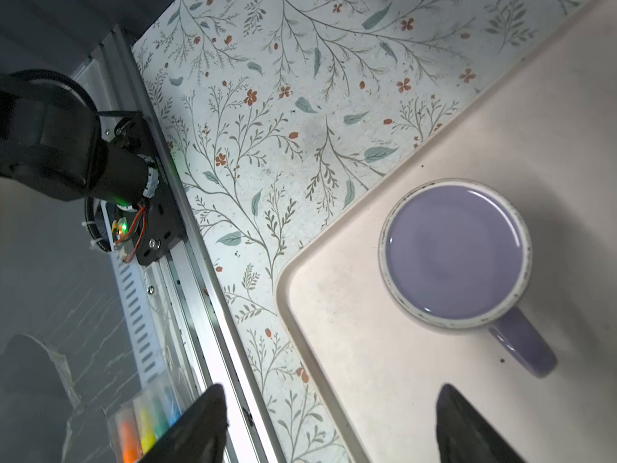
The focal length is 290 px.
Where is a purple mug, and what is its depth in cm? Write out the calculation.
Location: (454, 250)
Edges: (453, 329), (511, 205)
Apparent span = √((511 − 453)² + (329 − 205)²) = 137 px
Actual span ≈ 6.0 cm
Distance = focal length × actual span / apparent span = 290 × 6.0 / 137 = 12.7 cm
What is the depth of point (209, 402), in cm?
8.4
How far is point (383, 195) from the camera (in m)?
0.255
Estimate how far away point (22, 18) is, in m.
0.426
